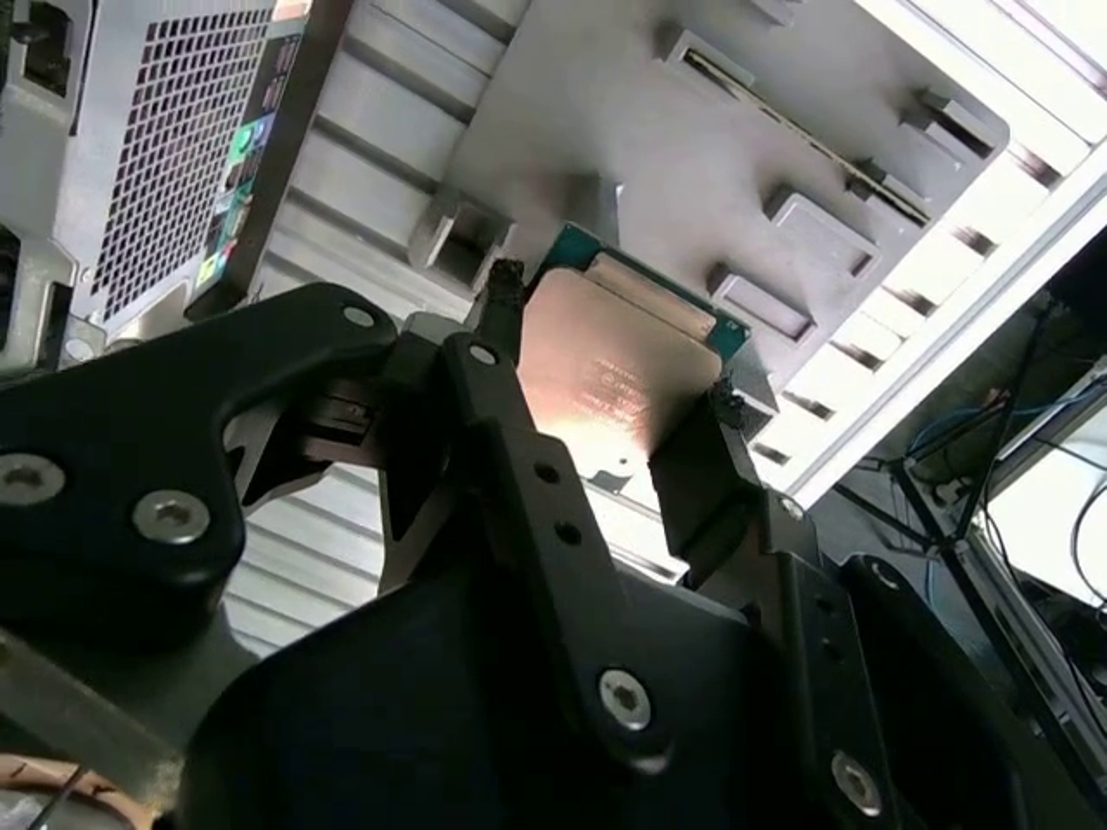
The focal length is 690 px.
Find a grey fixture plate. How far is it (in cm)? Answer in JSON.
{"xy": [585, 99], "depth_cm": 31.3}
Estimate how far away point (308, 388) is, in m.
0.095
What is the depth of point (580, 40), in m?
0.300
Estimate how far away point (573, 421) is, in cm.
15.0
